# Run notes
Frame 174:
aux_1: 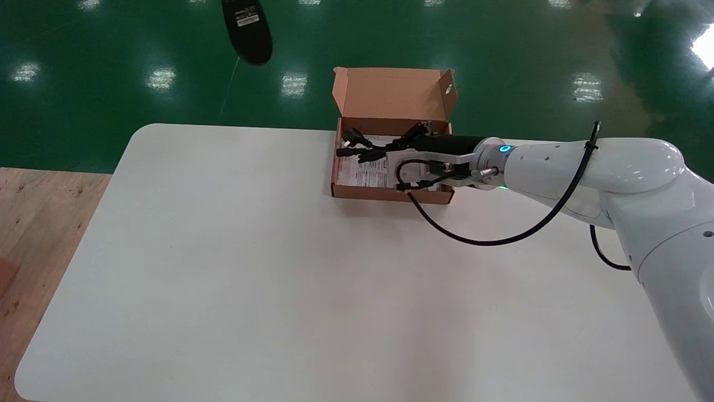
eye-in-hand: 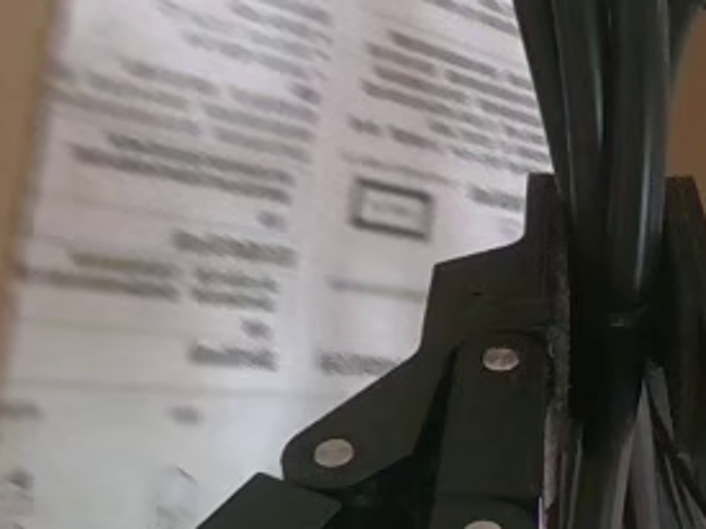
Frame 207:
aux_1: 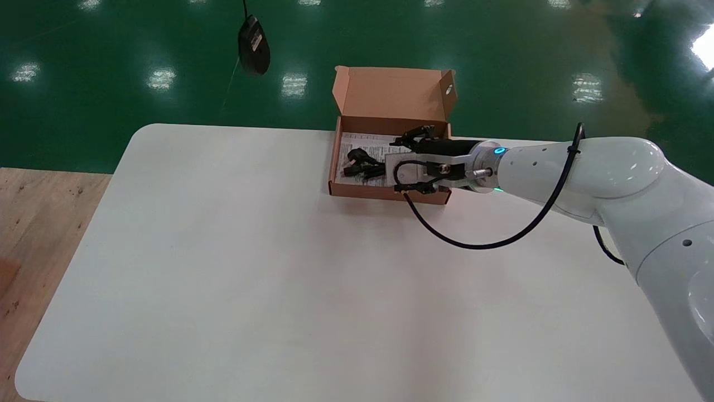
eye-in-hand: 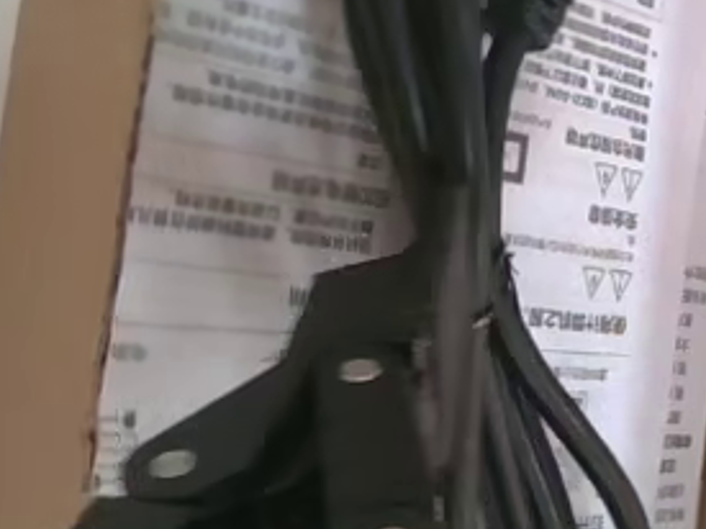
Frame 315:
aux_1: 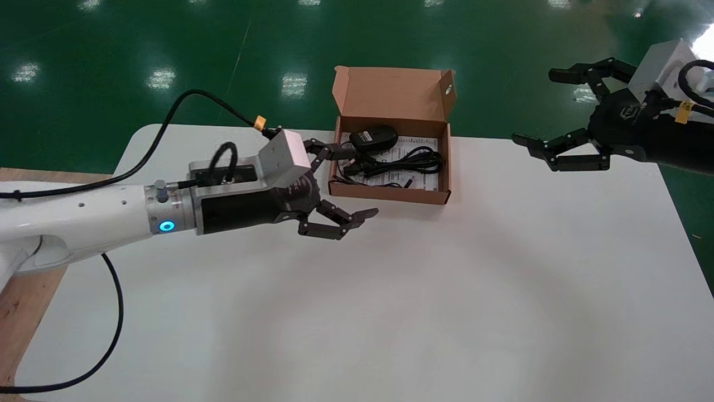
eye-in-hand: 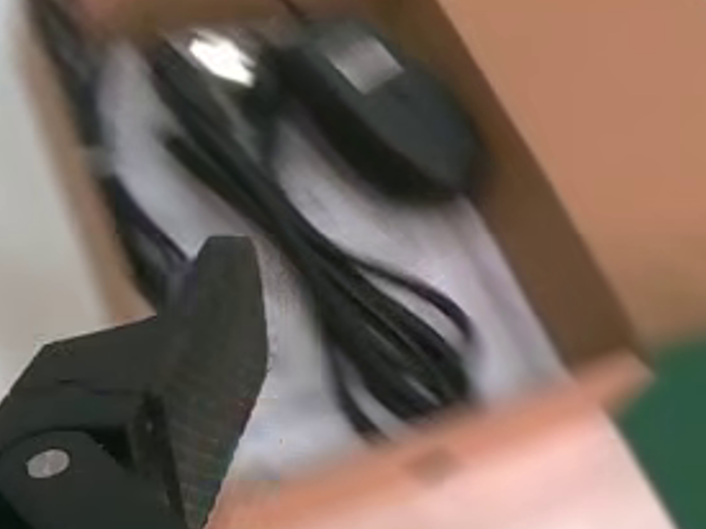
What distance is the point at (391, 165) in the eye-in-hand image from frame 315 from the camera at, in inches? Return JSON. {"estimate_in": 18.8}
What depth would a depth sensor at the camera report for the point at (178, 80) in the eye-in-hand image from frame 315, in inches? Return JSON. {"estimate_in": 19.5}
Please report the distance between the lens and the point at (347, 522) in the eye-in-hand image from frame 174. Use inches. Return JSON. {"estimate_in": 3.8}
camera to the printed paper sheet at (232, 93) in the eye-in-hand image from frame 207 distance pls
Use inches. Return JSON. {"estimate_in": 7.3}
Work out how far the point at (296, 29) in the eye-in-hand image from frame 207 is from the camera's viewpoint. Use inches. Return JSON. {"estimate_in": 7.5}
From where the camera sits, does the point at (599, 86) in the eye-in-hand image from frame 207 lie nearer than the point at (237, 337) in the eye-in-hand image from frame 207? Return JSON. {"estimate": false}
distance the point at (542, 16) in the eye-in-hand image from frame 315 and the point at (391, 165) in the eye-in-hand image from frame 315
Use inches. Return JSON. {"estimate_in": 4.8}
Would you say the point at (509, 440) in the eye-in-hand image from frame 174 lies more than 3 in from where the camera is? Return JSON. {"estimate": true}
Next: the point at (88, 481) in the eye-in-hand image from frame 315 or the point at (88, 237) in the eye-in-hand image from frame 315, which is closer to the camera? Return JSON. {"estimate": "point at (88, 481) in the eye-in-hand image from frame 315"}
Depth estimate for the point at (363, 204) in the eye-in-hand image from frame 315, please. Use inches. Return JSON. {"estimate_in": 19.2}
